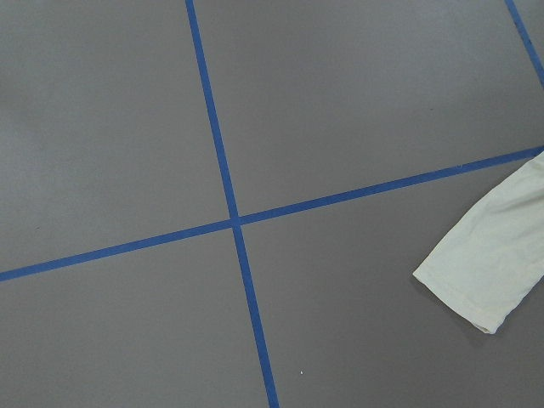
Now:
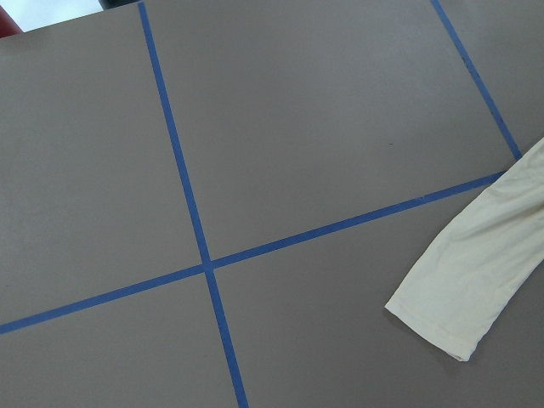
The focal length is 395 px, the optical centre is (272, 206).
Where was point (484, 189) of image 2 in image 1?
[527, 161]
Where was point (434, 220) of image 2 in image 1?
[471, 190]
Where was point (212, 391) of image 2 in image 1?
[234, 343]
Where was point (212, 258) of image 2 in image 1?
[240, 214]
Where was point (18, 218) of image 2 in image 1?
[50, 163]
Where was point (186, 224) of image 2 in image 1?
[216, 179]
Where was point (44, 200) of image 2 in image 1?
[76, 146]
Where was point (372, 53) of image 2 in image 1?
[419, 13]
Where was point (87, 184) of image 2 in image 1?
[119, 133]
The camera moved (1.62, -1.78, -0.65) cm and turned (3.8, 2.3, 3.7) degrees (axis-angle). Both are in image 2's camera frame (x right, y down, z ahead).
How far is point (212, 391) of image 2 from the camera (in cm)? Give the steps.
Match in image 1: (234, 343)
Lens distortion: small
Without the rotation = (234, 343) rotated by (-3.8, -2.3, -3.7) degrees = (227, 377)
Parallax in x = 227 - 212 = 15 px
Pixels from centre = 227 - 272 = -45 px
Depth = (focal length * move right - pixels from centre * move ahead) / parallax = (395 * 1.62 - (-45) * (-0.65)) / 15 = (639.9 - 29.25) / 15 = 610.65 / 15 = 40.7 cm
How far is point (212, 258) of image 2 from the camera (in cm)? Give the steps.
Match in image 1: (240, 214)
Lens distortion: small
Without the rotation = (240, 214) rotated by (-3.8, -2.3, -3.7) degrees = (225, 243)
Parallax in y = 243 - 258 = -15 px
Pixels from centre = 243 - 206 = 37 px
Depth = (focal length * move down - pixels from centre * move ahead) / parallax = (395 * (-1.78) - 37 * (-0.65)) / (-15) = (-703.1 - (-24.05)) / (-15) = -679.05 / (-15) = 45.3 cm
